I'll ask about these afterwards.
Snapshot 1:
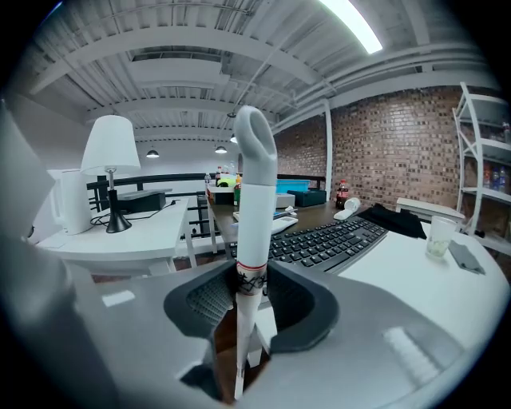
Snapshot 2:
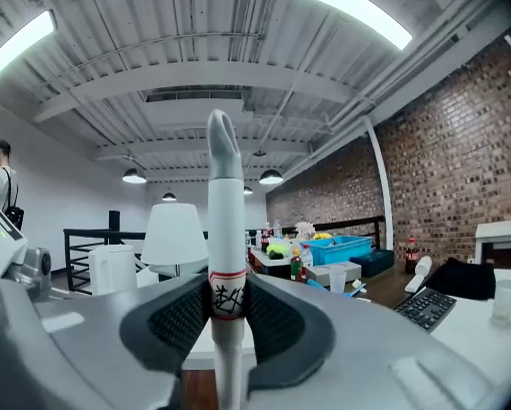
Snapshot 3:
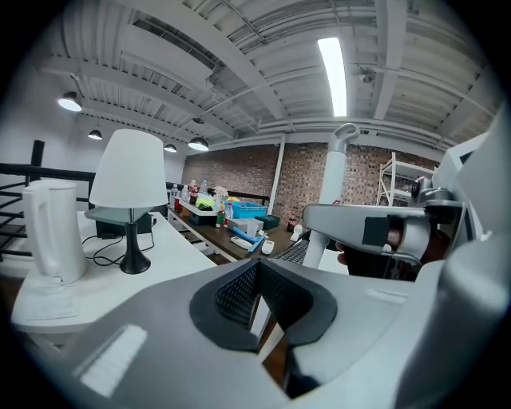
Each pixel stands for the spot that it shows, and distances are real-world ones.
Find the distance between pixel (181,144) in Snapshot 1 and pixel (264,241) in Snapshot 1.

Roughly 542.6 cm

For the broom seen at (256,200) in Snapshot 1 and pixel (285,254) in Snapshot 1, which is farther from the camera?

Pixel (285,254) in Snapshot 1

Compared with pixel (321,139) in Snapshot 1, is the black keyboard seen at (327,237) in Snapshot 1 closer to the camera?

Yes

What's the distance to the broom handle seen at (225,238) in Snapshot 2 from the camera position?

Roughly 8.4 cm

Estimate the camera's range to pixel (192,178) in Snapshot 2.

Roughly 466.7 cm

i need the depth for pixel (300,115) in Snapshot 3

Roughly 232.3 cm

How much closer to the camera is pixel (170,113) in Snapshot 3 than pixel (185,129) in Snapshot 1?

105.7 cm

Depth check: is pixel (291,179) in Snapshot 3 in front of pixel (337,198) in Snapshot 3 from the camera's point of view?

No

